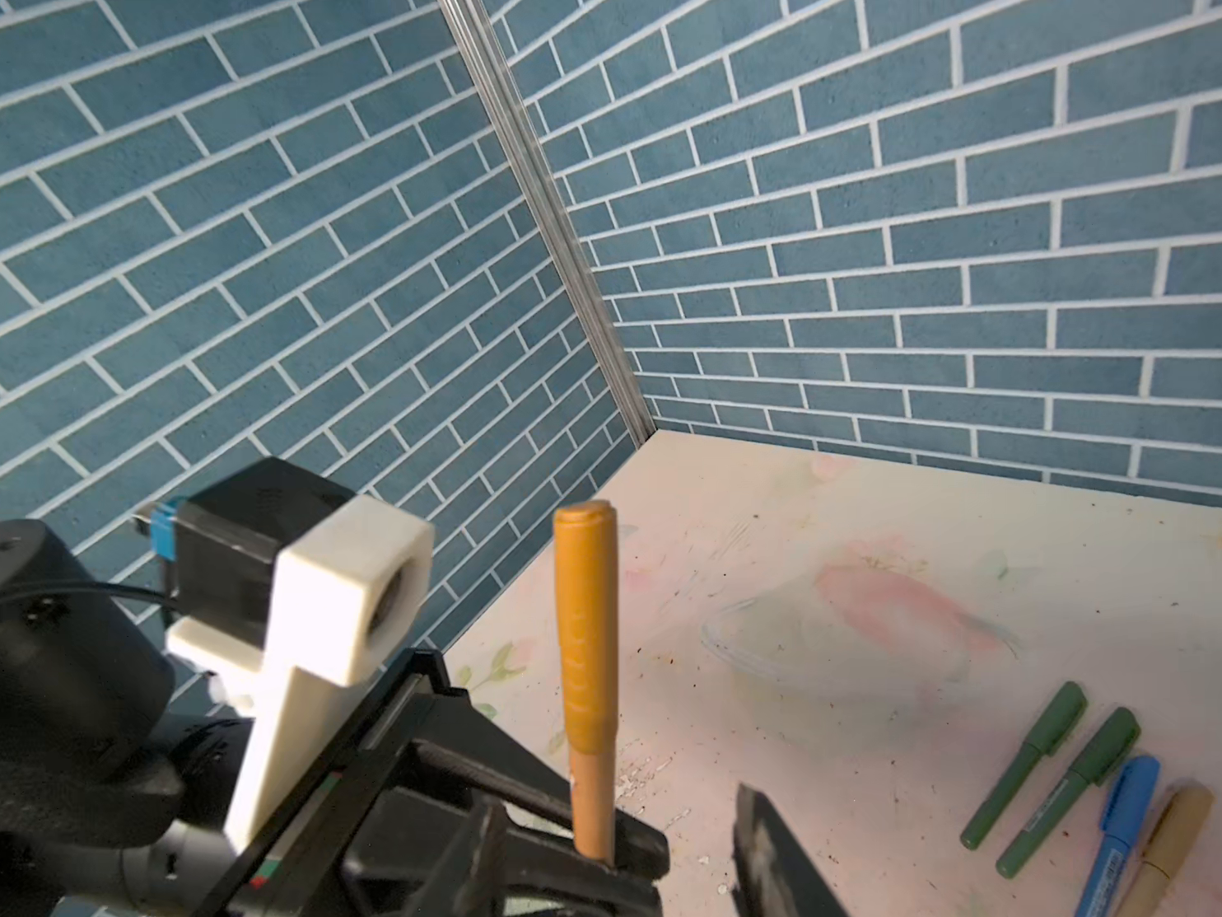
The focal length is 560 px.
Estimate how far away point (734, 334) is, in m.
0.703
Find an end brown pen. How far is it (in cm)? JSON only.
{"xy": [585, 524], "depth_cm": 10.2}
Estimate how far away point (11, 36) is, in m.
0.439
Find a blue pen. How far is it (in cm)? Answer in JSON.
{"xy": [1128, 802], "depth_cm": 34.3}
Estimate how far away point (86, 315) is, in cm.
49.4
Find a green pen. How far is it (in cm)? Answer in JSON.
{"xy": [1062, 713], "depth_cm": 39.3}
